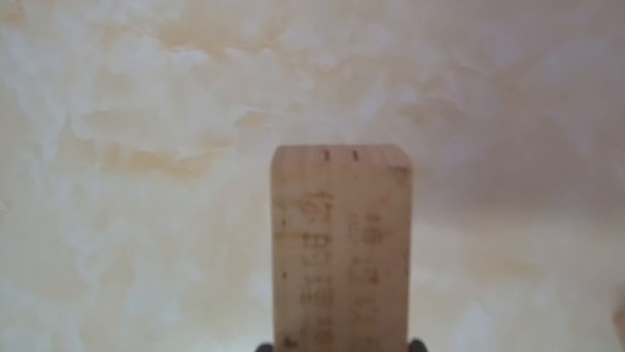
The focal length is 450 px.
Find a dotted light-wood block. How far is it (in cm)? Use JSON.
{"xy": [340, 189], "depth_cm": 7.6}
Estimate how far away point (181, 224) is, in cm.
18.7
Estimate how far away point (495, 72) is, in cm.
16.0
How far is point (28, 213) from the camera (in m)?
0.204
